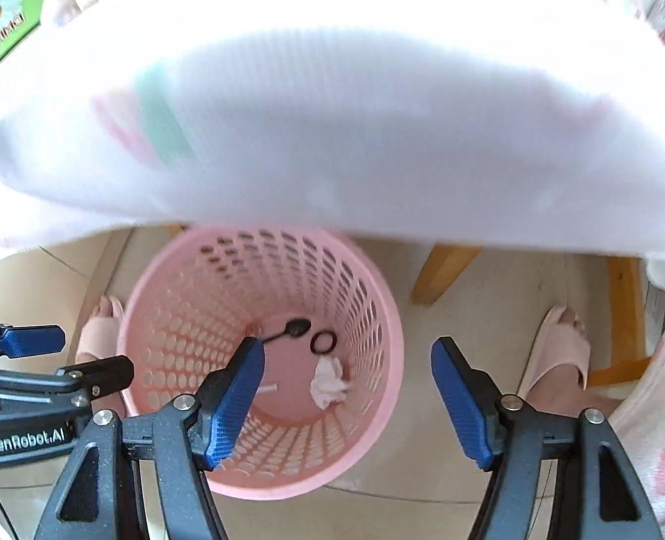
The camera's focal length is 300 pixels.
Question: Measure the straight-line distance from the spot at (x=485, y=462) to the spot at (x=340, y=443).
(A) 94 millimetres
(B) 47 millimetres
(C) 188 millimetres
Answer: C

Question: Find the depth of the spot at (x=340, y=443).
(A) 220 millimetres
(B) 460 millimetres
Answer: A

Question: Does the camera see the spot at (x=213, y=287) from a shorter distance than the spot at (x=461, y=396)?
(A) No
(B) Yes
Answer: A

Question: Order the spot at (x=589, y=349) and the spot at (x=485, y=462) by distance to the camera: which is closest?
(A) the spot at (x=589, y=349)
(B) the spot at (x=485, y=462)
Answer: B

Question: Estimate the true distance between the spot at (x=213, y=287) and the spot at (x=461, y=396).
(A) 210 millimetres
(B) 299 millimetres
(C) 426 millimetres
Answer: B

Question: Next, the distance between the spot at (x=496, y=163) and the spot at (x=268, y=239).
(A) 542 millimetres
(B) 2283 millimetres
(C) 1113 millimetres
(D) 264 millimetres
Answer: D

Question: Tell me: the spot at (x=268, y=239) or the spot at (x=496, y=163), which is nearer the camera?
(A) the spot at (x=268, y=239)
(B) the spot at (x=496, y=163)
Answer: B

